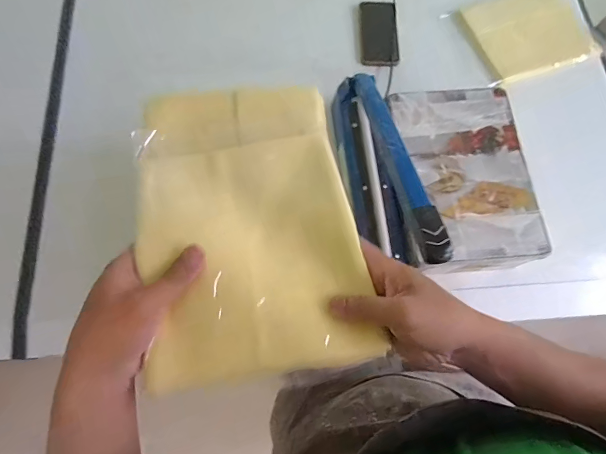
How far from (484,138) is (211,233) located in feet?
1.65

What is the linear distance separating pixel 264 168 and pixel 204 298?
0.502ft

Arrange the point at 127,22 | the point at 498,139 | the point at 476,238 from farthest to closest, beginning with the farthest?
the point at 127,22
the point at 498,139
the point at 476,238

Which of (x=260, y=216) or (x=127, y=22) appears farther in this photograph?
(x=127, y=22)

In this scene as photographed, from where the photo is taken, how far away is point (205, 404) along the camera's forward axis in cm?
48.3

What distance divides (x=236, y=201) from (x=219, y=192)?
0.02 metres

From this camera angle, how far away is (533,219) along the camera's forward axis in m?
0.56

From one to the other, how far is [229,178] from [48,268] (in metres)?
0.45

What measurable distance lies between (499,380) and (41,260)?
0.68m

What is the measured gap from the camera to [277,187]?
1.206ft

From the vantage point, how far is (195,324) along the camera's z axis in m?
0.29

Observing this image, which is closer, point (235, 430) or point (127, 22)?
point (235, 430)

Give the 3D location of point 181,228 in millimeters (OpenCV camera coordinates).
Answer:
(-107, 2, 317)

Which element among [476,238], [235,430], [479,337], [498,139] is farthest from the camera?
[498,139]

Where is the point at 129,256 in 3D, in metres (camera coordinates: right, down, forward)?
(-0.144, 0.025, 0.298)

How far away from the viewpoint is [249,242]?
0.33 m

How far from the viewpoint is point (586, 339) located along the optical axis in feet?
5.81

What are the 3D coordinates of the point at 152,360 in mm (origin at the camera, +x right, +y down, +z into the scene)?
(-120, 106, 287)

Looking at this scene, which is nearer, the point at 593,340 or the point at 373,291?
the point at 373,291

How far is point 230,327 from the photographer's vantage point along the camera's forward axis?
29.3cm

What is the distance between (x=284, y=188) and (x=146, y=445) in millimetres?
343

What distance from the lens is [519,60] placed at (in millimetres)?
827

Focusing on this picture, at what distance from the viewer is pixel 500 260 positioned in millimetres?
544
